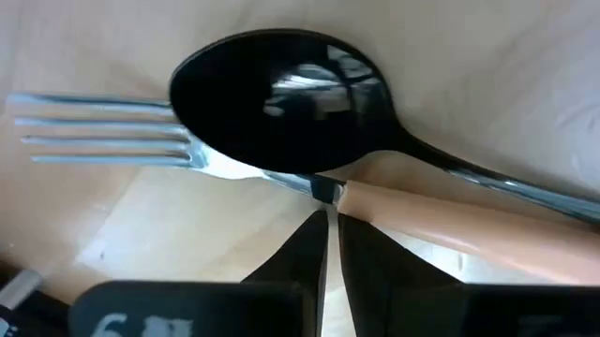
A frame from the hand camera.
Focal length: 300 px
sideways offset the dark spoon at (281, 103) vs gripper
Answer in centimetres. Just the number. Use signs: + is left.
+1.6
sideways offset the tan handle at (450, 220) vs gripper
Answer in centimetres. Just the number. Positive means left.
-3.4
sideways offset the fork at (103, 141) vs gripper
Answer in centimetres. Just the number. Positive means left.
+7.5
